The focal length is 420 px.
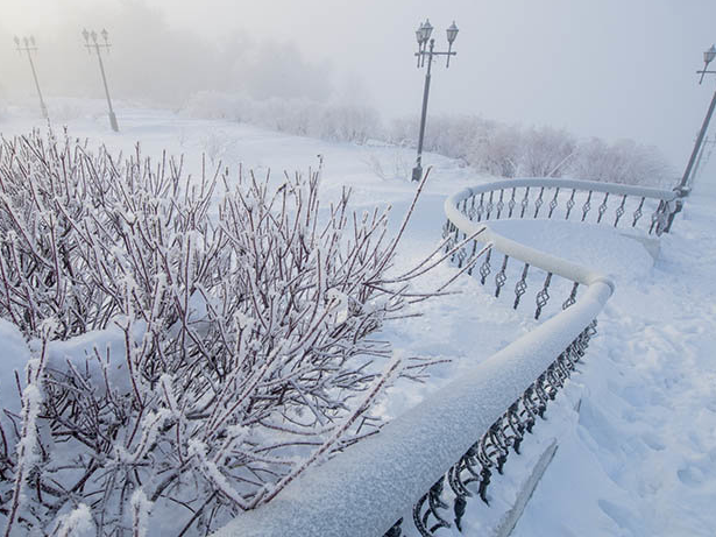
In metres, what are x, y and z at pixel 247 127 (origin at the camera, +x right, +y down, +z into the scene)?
(-7.52, -9.31, 27.36)

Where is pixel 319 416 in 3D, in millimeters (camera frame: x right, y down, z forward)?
(-174, 625, 1744)

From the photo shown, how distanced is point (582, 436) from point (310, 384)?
2.43 metres

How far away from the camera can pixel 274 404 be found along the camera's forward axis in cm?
174

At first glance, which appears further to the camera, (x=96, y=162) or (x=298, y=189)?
(x=96, y=162)

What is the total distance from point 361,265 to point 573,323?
1454mm

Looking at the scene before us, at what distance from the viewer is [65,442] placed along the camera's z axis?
1.75 meters

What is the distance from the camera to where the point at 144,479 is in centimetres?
180

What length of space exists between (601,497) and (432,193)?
30.8 ft

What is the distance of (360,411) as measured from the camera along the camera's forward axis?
1.05 metres

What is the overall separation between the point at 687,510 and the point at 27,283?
3895 millimetres

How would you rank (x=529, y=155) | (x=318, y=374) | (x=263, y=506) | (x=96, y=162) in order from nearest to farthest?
1. (x=263, y=506)
2. (x=318, y=374)
3. (x=96, y=162)
4. (x=529, y=155)

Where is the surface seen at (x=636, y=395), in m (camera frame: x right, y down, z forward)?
(2.49, 1.17, 4.20)

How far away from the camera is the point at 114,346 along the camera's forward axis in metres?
1.40

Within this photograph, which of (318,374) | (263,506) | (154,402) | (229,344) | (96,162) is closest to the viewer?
(263,506)

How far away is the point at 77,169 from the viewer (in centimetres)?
287

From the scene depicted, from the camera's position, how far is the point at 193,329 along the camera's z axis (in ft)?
6.13

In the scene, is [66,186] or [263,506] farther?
[66,186]

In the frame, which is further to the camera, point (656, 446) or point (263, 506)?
point (656, 446)

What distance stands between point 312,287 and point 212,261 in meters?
0.55

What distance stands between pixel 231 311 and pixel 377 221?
848mm

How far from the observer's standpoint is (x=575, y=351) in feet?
11.2

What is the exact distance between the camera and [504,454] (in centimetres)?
232
